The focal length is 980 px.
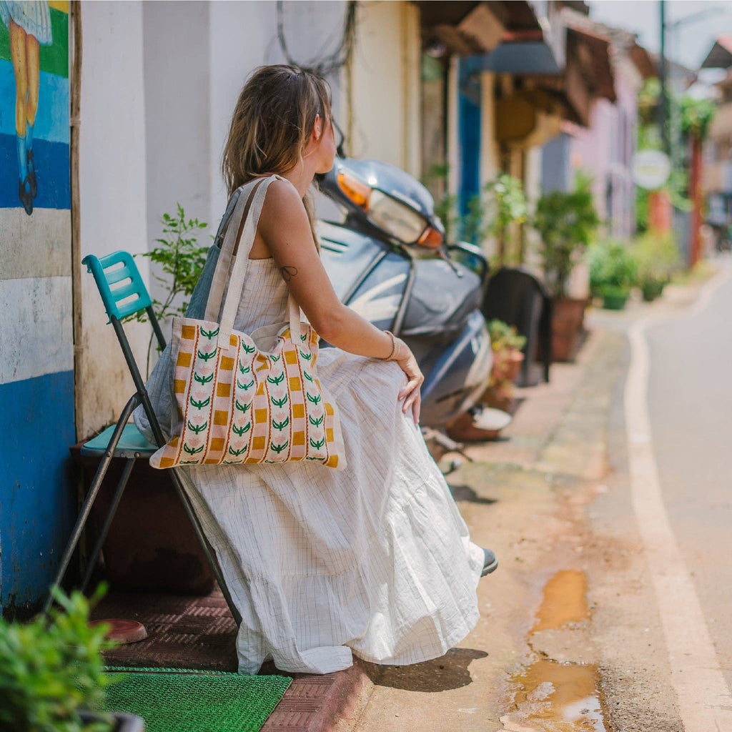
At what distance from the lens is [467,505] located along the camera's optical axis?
5.35m

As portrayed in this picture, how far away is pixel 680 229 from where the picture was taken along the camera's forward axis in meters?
33.0

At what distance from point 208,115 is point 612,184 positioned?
22.0m

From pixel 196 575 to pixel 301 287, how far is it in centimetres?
129

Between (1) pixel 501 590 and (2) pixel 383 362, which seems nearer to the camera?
(2) pixel 383 362

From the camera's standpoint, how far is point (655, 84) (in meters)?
34.2

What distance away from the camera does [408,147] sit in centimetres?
777

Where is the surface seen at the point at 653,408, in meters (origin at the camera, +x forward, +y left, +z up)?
(8.63, -2.53, -0.37)

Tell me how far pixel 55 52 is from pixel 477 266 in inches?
104

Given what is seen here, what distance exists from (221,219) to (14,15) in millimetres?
952

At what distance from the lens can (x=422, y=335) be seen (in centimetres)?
456

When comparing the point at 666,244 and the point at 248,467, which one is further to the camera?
the point at 666,244

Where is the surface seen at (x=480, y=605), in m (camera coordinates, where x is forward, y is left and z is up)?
(3.99, -0.47, -0.97)

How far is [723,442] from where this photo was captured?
7.10m

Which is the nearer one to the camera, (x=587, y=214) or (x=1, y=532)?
(x=1, y=532)

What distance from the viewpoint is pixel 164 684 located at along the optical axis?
2.80 meters

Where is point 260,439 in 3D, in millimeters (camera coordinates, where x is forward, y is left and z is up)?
(2709, 291, -204)

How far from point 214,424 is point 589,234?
30.8ft

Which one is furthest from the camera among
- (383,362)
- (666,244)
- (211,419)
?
(666,244)

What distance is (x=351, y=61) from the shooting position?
19.2 feet

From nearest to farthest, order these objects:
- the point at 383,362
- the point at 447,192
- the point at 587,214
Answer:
the point at 383,362 → the point at 447,192 → the point at 587,214

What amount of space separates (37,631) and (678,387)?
902cm

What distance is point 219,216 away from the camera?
4590 mm
